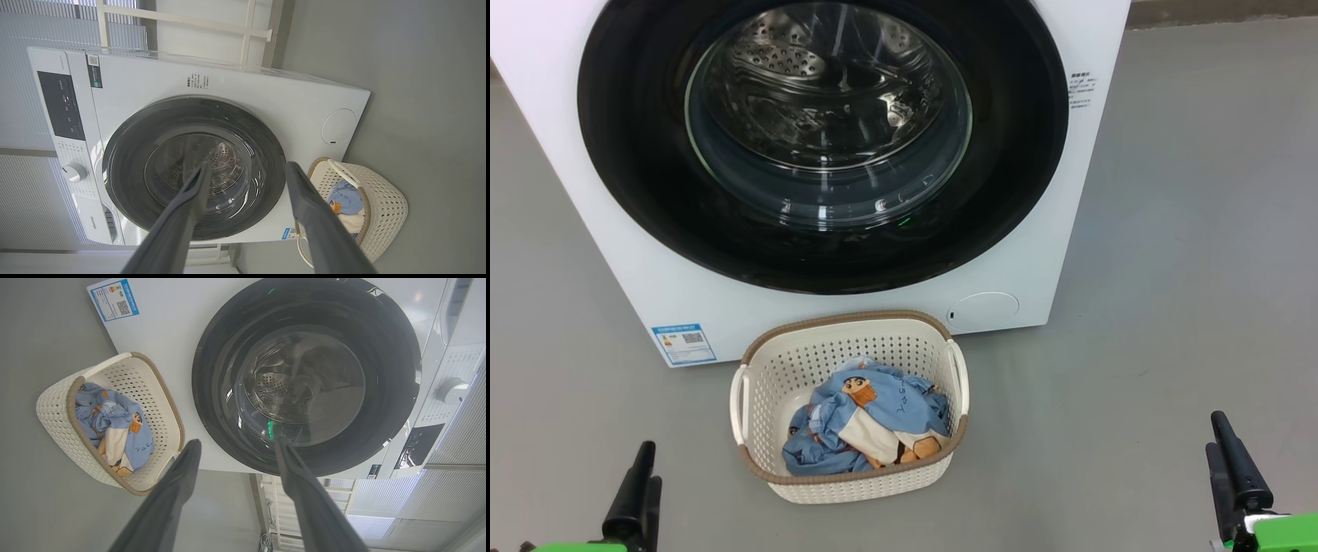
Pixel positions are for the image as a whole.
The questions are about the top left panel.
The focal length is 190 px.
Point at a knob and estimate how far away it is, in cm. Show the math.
Location: (73, 171)
Edges: (68, 163), (79, 181)
Size in pixels = sqrt((79 - 68)^2 + (181 - 163)^2) = 21 px
Real size ≈ 5.4 cm
Depth = focal length * real size / size in pixels = 190 * 5.4 / 21 = 48.9 cm
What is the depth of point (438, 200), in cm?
33.4
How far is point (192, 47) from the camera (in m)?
1.15
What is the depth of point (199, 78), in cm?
40.7
